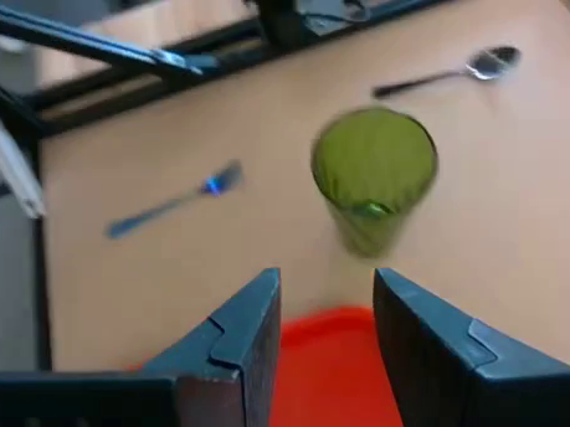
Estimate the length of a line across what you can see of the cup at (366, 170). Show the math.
Physical size ≈ 9.6 cm
Opposite edges: (335, 216), (405, 115)
Size in pixels = √((405 − 335)² + (216 − 115)²) = 123 px
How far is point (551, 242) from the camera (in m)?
0.43
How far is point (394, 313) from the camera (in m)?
0.09
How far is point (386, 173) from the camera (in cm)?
37.4
